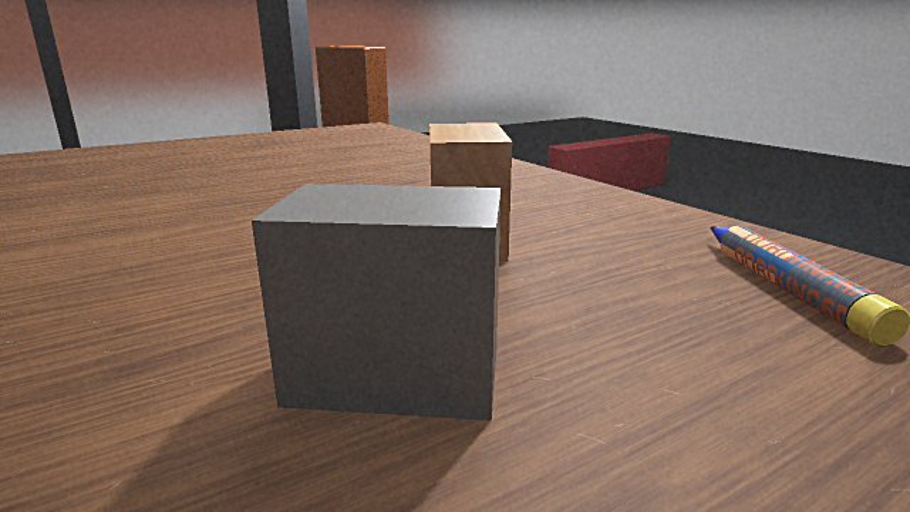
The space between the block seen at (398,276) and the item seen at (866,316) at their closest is 6in.
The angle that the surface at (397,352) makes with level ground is 90°.
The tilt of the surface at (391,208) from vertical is 90°.
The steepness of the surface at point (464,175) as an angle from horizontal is 90°.
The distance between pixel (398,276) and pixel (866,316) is 7in.
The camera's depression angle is 21°.
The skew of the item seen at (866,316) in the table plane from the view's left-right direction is 82°.
